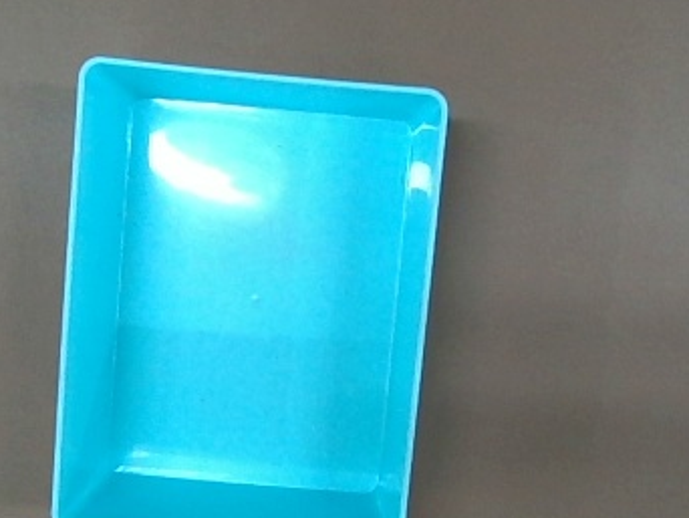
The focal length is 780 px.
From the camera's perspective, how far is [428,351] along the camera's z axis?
62.8 cm

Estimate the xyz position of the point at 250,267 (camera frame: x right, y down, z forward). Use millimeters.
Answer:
(-74, 7, 620)

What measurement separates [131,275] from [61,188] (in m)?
0.09

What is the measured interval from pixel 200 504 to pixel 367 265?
22.4 centimetres

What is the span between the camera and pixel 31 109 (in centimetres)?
60.8

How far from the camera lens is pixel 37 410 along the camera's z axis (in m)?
0.62

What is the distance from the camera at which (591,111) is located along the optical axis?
62.2 cm

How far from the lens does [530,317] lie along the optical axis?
2.066 feet

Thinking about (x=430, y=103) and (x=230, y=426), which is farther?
(x=230, y=426)

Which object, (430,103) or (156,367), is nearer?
(430,103)

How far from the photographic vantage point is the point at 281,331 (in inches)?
24.55

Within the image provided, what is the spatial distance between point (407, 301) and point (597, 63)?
24.4cm

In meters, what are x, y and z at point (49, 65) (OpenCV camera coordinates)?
(-0.228, -0.149, 0.606)

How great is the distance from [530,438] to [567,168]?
0.725ft

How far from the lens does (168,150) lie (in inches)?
24.13

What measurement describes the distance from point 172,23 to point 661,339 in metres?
0.47

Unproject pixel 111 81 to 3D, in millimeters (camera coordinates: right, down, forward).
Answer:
(-164, -125, 556)

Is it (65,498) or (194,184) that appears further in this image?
(194,184)

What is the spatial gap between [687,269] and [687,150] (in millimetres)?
96

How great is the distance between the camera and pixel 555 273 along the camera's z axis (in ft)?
2.06

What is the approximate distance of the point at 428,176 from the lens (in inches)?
21.94
